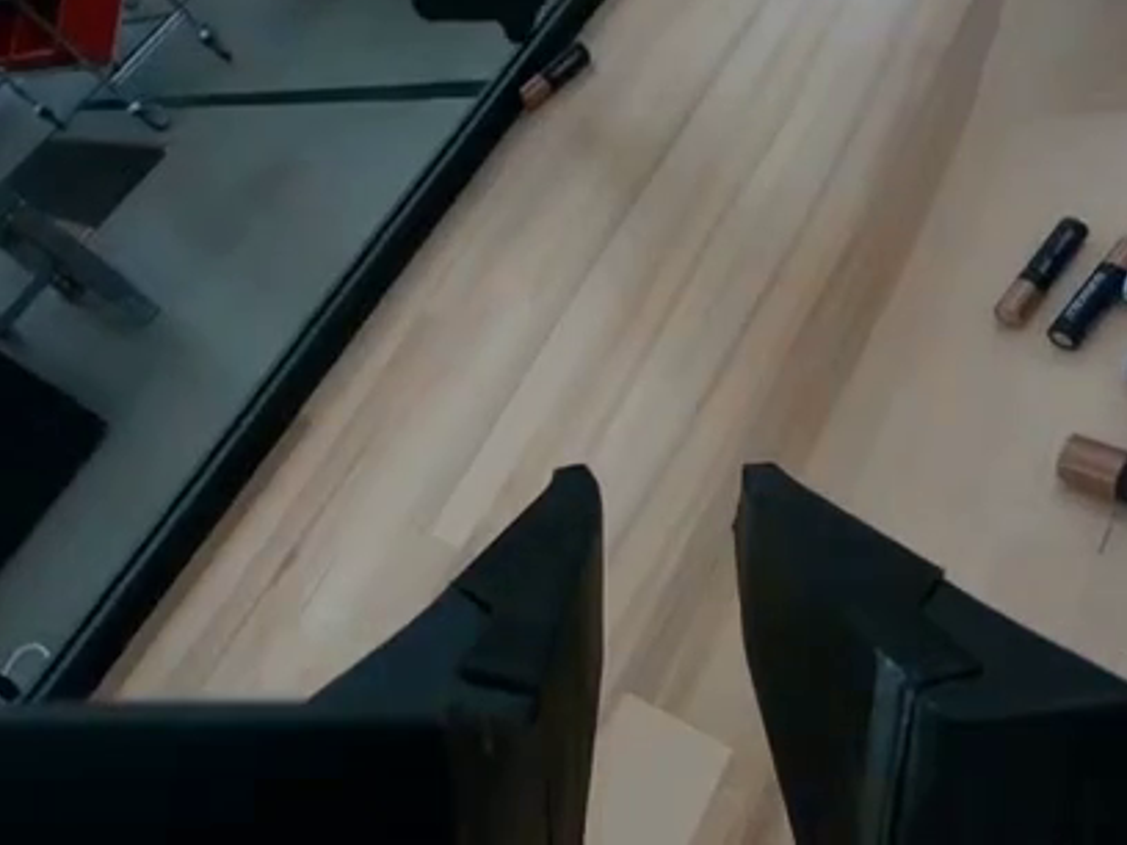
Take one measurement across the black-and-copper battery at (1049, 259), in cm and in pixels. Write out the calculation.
Physical size ≈ 4.5 cm
Opposite edges: (1001, 324), (1079, 221)
Size in the image = sqrt((1079 - 1001)^2 + (324 - 221)^2) = 129 px
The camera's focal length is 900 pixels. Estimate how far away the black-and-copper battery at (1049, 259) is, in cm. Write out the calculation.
Depth = focal length * physical size / size in the image = 900 * 4.5 / 129 = 31.4 cm
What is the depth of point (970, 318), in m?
0.308
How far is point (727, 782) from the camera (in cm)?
25.5
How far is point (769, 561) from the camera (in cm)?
8.7
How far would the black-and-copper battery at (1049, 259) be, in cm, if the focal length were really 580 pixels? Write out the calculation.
Depth = focal length * physical size / size in the image = 580 * 4.5 / 129 = 20.2 cm
